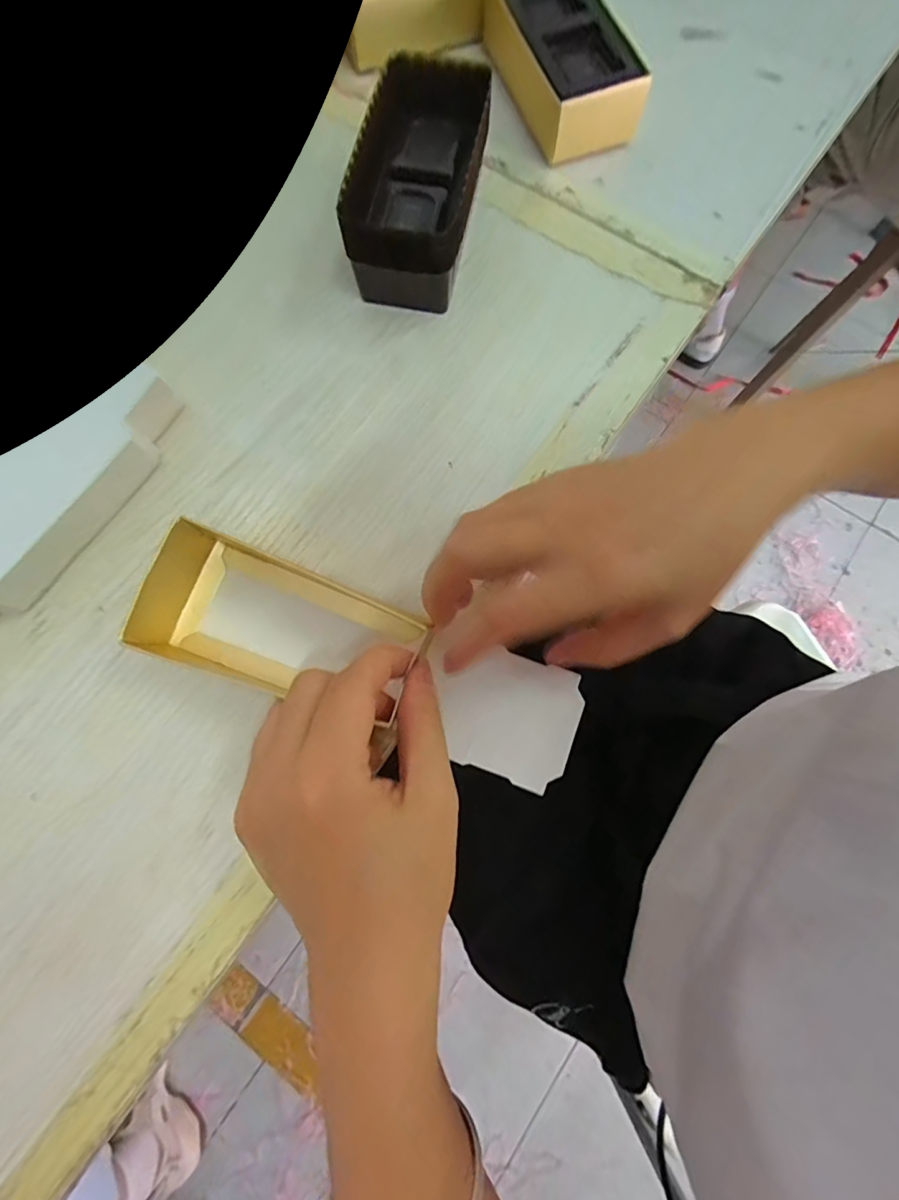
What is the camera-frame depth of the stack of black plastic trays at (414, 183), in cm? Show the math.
Edge pixels: (440, 57), (382, 306)
Actual size parallel to the image plane ≈ 13.4 cm
Size in pixels = √((440 − 382)² + (306 − 57)²) = 256 px
Focal length ≈ 490 px
Depth = focal length × actual size / size in pixels = 490 × 13.4 / 256 = 25.6 cm
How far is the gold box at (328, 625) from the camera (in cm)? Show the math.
Edge pixels: (142, 581), (573, 736)
Actual size parallel to the image plane ≈ 19.3 cm
Size in pixels = √((573 − 142)² + (736 − 581)²) = 458 px
Depth = focal length × actual size / size in pixels = 490 × 19.3 / 458 = 20.6 cm
